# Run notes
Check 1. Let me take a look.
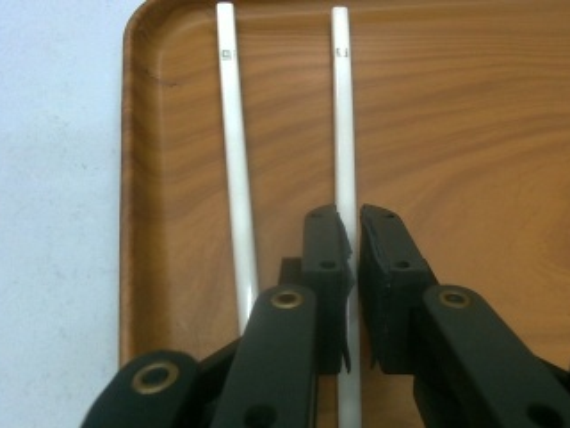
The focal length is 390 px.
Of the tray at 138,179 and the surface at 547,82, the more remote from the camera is the surface at 547,82.
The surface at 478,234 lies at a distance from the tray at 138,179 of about 0.11 meters.
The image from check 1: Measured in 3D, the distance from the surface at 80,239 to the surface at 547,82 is 0.18 meters.
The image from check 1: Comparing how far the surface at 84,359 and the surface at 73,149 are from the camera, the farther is the surface at 73,149.
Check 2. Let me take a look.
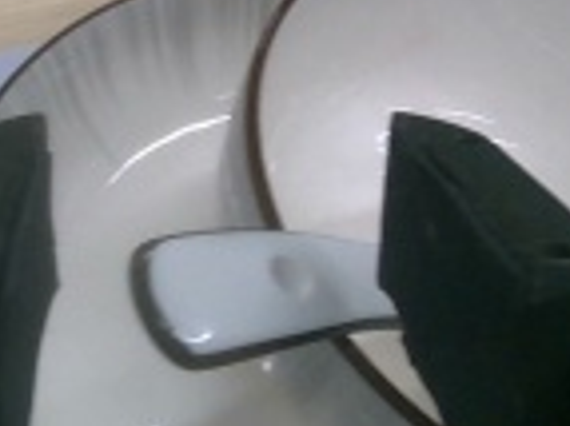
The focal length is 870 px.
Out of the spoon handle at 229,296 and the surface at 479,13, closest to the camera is the spoon handle at 229,296.
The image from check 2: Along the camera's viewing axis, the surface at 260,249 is 0.11 meters out.
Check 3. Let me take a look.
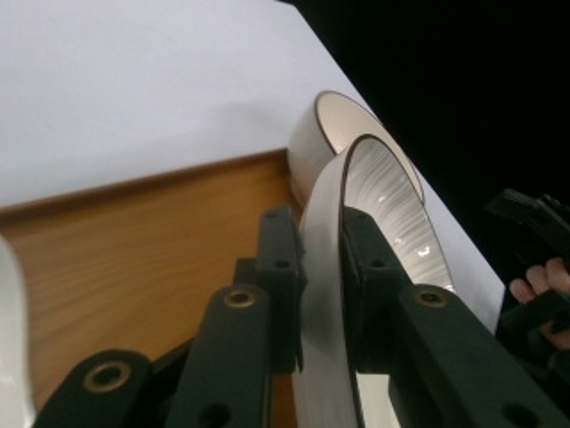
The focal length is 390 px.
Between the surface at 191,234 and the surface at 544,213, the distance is 0.28 meters.
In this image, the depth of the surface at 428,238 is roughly 0.22 meters.
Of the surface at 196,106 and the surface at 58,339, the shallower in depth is the surface at 58,339.
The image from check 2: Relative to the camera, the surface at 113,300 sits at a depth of 0.19 meters.
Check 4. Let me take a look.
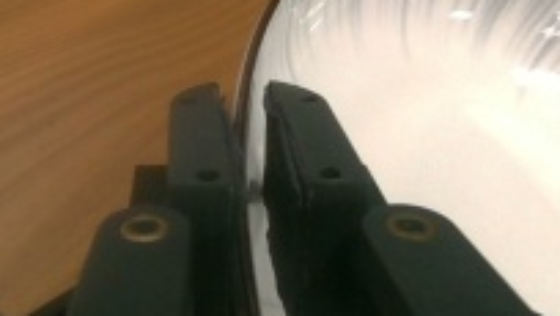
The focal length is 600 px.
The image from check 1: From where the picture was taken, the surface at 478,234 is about 0.12 meters away.
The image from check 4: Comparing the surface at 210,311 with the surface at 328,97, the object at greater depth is the surface at 328,97.
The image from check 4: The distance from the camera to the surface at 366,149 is 0.15 meters.
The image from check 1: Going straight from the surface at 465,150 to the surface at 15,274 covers 0.15 meters.
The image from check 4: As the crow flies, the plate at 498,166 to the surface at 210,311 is 0.13 meters.
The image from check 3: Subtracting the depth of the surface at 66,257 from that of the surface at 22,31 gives 0.05 meters.
